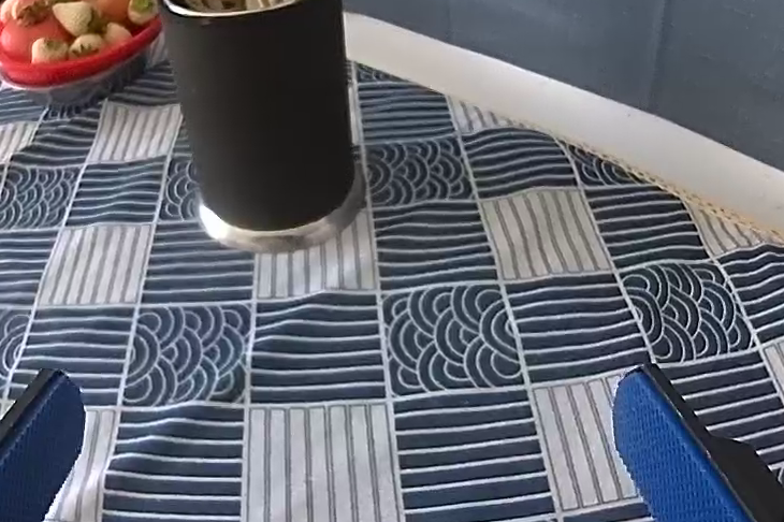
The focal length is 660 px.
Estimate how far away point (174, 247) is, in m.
0.43
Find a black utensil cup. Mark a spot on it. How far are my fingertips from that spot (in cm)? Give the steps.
Where the fingertips would meet: pixel (344, 371), depth ≈ 12.9 cm
Black utensil cup: pixel (261, 77), depth ≈ 35.1 cm
Forward = object depth - fingertip depth = 35.1 - 12.9 = 22.2 cm
Right of the fingertips ≈ -4.3 cm
Down from the fingertips ≈ -9.6 cm
Straight-line distance = √(forward² + right² + down²) = √(22.2² + (-4.3)² + (-9.6)²) = 24.6 cm
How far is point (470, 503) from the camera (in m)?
0.28
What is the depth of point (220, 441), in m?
0.32
